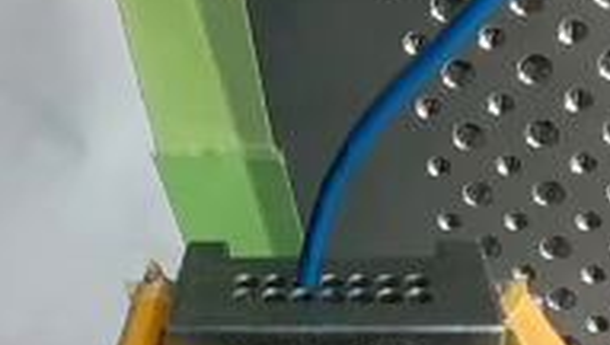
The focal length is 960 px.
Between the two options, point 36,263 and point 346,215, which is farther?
point 36,263

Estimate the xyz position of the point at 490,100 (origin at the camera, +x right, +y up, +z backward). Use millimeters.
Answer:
(51, 20, -262)

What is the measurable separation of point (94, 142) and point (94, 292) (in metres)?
0.07

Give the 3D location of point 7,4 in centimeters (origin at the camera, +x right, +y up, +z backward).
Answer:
(-9.0, 5.1, -29.2)

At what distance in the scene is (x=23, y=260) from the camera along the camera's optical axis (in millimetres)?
363

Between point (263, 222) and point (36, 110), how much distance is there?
0.269ft

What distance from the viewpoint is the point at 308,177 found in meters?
0.30

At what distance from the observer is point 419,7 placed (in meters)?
0.25

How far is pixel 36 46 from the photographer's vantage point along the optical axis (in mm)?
298

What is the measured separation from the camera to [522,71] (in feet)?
0.84

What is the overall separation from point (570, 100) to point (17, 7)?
16.4cm

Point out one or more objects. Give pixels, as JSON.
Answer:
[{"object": "blue cable", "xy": [464, 27]}]

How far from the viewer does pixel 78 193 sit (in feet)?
1.09

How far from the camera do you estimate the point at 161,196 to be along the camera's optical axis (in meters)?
0.32

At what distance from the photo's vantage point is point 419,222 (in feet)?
0.97

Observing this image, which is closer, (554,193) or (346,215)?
(554,193)

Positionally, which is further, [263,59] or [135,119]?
[135,119]

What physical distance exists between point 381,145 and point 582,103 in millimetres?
58
